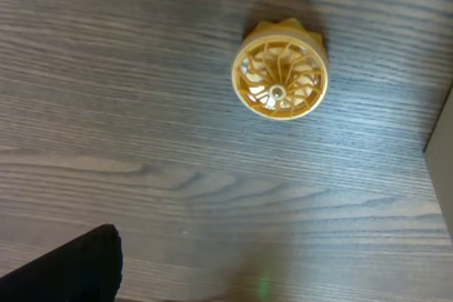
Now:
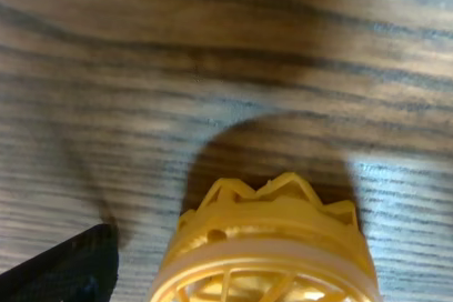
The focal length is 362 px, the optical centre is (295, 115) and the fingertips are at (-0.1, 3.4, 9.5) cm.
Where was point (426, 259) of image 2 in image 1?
[357, 69]
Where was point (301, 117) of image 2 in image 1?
out of view
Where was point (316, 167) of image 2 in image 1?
[304, 15]
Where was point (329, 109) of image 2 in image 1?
out of view
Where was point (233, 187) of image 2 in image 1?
[267, 23]
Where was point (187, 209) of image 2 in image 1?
[246, 34]
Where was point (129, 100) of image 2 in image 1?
out of view
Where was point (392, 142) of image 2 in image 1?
[336, 2]
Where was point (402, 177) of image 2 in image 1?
[342, 20]
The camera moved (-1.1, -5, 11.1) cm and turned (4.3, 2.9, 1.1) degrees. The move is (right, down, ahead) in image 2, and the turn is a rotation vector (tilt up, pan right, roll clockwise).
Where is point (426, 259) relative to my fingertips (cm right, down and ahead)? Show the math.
In image 1: (357, 69)
Lens distortion: small
Without the rotation = (357, 69) rotated by (-4.3, -2.9, -1.1) degrees = (337, 96)
Disparity in y = 96 - 259 = -163 px
Pixels from centre = 96 - 115 = -19 px
Depth = (focal length · move down - pixels from centre · move ahead) / disparity = (362 · (-5) - (-19) · 11.1) / (-163) = (-1810 - (-210.9)) / (-163) = -1599.1 / (-163) = 9.8 cm
Right of the camera = (x - centre x) · depth / focal length = (426 - 295) · 9.8 / 362 = 3.5 cm
Down from the camera = (y - centre y) · depth / focal length = (259 - 115) · 9.8 / 362 = 3.9 cm
Offset = (right, down, depth) - fingertips = (3.5, 3.9, 9.8) - (-0.1, 3.4, 9.5) = (3.6, 0.5, 0.3) cm
Between the fingers? maybe
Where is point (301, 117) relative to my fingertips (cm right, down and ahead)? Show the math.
In image 1: out of view, so can't triangulate
Depth ≈ 7.7 cm
Right of the camera = (x - centre x) · depth / focal length = (301 - 295) · 7.7 / 362 = 0.1 cm
Down from the camera = (y - centre y) · depth / focal length = (117 - 115) · 7.7 / 362 = 0.0 cm
Offset = (right, down, depth) - fingertips = (0.1, 0.0, 7.7) - (-0.1, 3.4, 9.5) = (0.2, -3.4, -1.8) cm
Between the fingers? no
